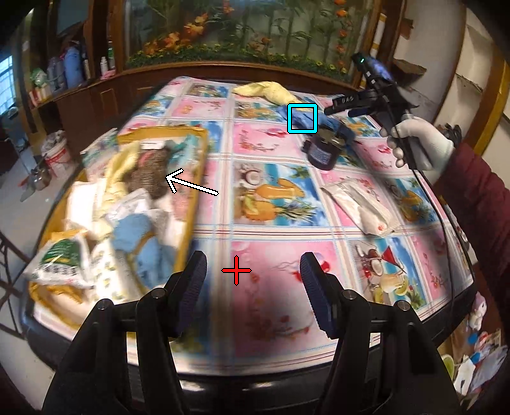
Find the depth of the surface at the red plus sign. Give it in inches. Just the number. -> 7.8
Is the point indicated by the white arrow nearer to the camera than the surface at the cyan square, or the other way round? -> point indicated by the white arrow
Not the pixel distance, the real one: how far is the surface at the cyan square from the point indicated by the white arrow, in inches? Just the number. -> 12.0
